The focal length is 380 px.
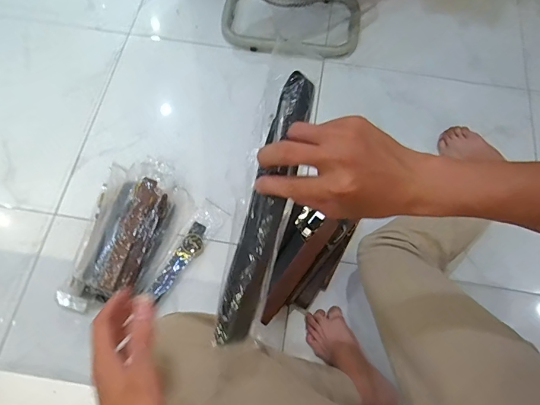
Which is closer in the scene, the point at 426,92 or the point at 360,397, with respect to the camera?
the point at 360,397

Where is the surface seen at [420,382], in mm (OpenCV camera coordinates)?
(196, 235, 499)

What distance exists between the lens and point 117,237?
0.822 meters

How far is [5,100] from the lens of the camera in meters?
1.096

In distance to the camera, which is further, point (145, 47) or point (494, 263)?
point (145, 47)

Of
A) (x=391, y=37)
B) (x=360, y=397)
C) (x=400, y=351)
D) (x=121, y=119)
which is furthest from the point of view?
(x=391, y=37)

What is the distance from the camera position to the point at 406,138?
113.5 centimetres

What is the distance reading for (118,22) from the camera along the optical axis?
119.7 centimetres

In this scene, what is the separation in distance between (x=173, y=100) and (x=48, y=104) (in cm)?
35.5

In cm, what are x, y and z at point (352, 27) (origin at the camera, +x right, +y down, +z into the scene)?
(25.3, -54.0, 118.1)

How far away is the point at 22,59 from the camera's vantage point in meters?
1.143

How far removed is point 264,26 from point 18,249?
947 mm

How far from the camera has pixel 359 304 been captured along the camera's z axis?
2.775 ft

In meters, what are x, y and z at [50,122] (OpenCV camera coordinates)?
(-0.608, -0.221, 1.060)

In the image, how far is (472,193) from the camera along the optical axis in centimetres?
33.5

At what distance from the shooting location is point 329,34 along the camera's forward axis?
47.14 inches

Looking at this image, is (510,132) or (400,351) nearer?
(400,351)

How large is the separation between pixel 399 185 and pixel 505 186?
0.301ft

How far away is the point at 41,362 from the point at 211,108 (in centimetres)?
74.1

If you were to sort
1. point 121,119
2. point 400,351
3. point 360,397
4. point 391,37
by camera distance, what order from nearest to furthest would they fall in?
point 400,351, point 360,397, point 121,119, point 391,37

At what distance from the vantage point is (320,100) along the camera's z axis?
3.704 feet

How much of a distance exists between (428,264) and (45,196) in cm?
89.8

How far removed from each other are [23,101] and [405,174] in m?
1.149
